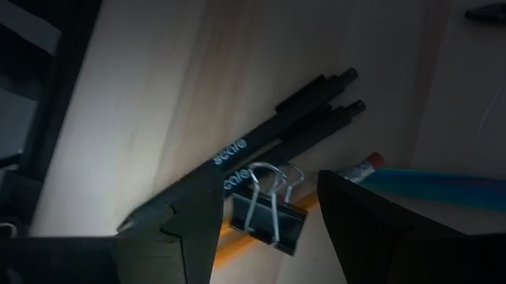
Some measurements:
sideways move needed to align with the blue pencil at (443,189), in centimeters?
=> right: 7.6
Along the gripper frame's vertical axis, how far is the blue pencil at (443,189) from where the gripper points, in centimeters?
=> down: 0.6
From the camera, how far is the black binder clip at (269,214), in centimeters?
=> 11.3
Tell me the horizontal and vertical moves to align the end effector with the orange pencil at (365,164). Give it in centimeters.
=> right: 4.2, up: 0.4
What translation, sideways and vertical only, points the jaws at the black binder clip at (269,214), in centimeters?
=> left: 0.3, down: 1.4
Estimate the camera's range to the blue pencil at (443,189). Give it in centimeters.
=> 11.5
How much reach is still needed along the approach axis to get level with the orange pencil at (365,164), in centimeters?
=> 1.2
